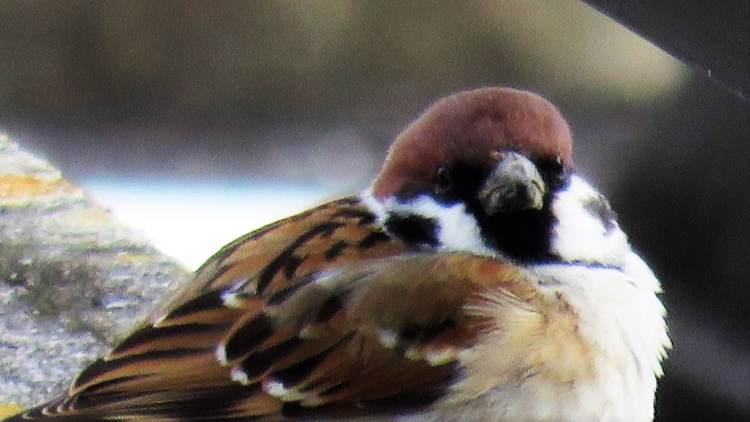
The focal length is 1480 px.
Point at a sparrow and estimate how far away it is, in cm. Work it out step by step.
Location: (410, 295)
Edge pixels: (14, 417), (626, 246)
Apparent size = sqrt((626 - 14)**2 + (417 - 246)**2) = 635 px
True size ~ 7.3 cm
Depth = focal length * true size / apparent size = 1480 * 7.3 / 635 = 17.0 cm
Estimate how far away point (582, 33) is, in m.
0.19
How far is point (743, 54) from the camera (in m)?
0.16
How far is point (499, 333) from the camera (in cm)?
16.6
